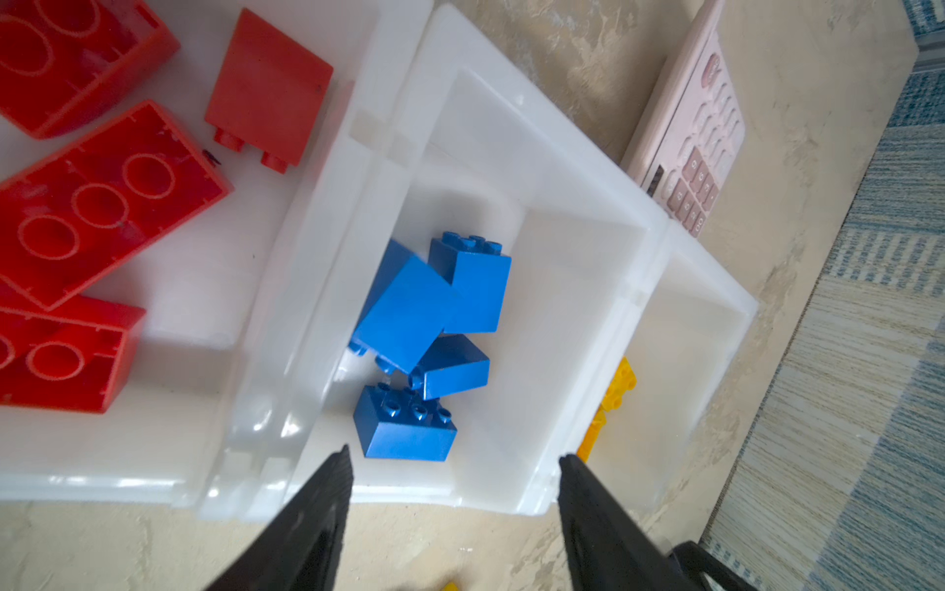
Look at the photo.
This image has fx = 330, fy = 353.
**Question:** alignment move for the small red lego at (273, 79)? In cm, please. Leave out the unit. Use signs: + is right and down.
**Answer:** (-6.3, -9.6)

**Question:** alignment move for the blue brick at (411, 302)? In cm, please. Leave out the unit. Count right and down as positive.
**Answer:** (-1.5, -2.3)

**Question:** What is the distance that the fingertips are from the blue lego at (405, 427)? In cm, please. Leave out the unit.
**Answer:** 7.6

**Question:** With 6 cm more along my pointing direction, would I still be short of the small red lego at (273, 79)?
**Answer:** Yes

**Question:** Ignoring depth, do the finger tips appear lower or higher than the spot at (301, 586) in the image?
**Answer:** Higher

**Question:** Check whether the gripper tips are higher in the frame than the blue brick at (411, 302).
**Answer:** No

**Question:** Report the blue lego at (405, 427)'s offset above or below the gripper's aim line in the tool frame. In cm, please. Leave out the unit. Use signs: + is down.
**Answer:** 4.6

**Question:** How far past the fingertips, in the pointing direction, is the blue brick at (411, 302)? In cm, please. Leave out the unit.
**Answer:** 5.3

